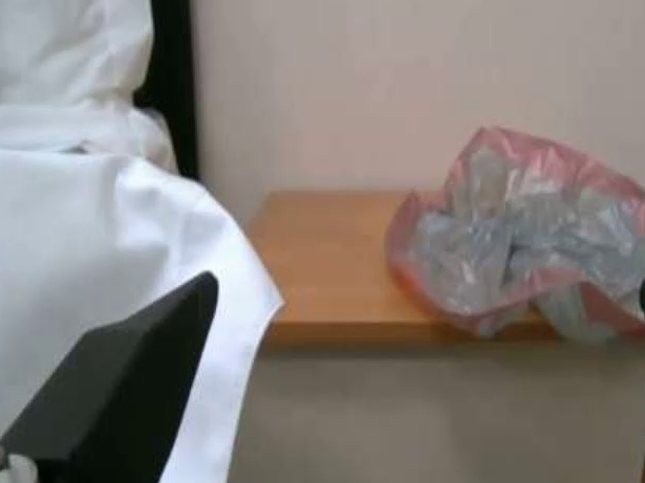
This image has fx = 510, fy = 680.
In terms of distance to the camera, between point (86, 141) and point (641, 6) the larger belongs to point (641, 6).
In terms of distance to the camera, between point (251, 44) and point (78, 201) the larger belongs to point (251, 44).
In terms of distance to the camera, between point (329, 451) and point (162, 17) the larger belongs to point (162, 17).
